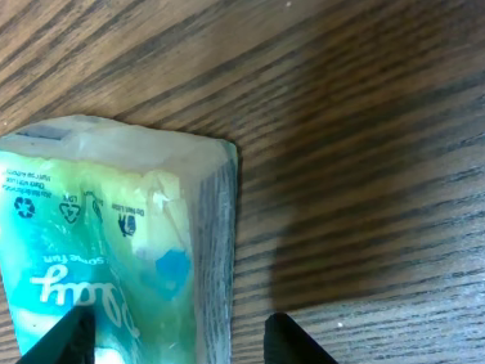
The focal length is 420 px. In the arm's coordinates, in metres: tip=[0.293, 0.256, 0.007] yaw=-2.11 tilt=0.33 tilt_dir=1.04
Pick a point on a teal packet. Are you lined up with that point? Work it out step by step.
Teal packet: pixel (111, 253)
Spot straight below the gripper: (189, 334)
Offset right in the image ≈ -0.013 m
Offset up in the image ≈ 0.024 m
Image right, in the arm's axes = (cos(yaw), sin(yaw)) = (cos(-2.11), sin(-2.11)) = (-0.513, -0.858)
Image up, in the arm's axes = (-sin(yaw), cos(yaw)) = (0.858, -0.513)
Move = offset right × image right + offset up × image up = -0.013 × (-0.513, -0.858) + 0.024 × (0.858, -0.513) = (0.027, -0.001) m
Goal = tip + move = (0.293, 0.256) + (0.027, -0.001) = (0.320, 0.255) m
Length of the move = √(0.027² + (-0.001)²) = 0.027 m
Lined up (within 0.02 m)? 0.027 ≥ 0.02, so no
